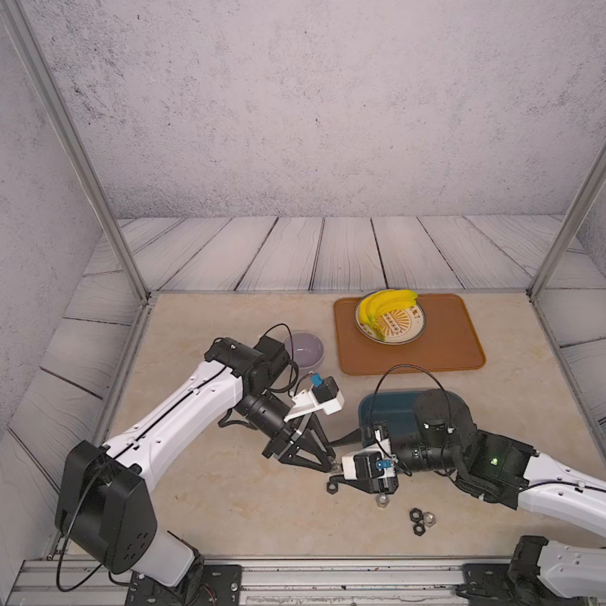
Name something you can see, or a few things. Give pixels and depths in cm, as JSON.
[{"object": "patterned plate", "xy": [393, 318], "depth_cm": 116.0}, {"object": "yellow banana bunch", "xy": [372, 306], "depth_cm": 111.7}]
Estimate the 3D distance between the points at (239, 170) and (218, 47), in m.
0.252
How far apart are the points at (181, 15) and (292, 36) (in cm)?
20.3
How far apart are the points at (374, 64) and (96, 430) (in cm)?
102.0
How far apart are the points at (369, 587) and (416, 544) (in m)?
0.120
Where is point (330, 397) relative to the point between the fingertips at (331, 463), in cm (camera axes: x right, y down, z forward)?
-0.4, -11.1, -4.0
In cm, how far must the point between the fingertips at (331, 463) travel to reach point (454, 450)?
20.0
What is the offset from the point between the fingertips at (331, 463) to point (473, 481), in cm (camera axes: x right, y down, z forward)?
18.0, -1.7, -11.9
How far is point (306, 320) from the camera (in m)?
1.174
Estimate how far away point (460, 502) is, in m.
0.848
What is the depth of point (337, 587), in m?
0.757
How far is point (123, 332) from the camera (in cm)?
117.1
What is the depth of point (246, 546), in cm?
80.1
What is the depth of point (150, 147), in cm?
93.5
